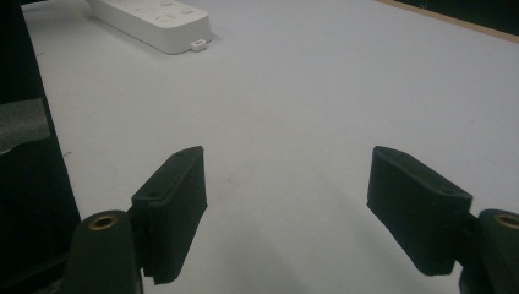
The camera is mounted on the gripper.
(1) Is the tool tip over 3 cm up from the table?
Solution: Yes.
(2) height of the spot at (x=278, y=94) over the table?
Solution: 0.0 cm.
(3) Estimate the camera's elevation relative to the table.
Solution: 13.9 cm.
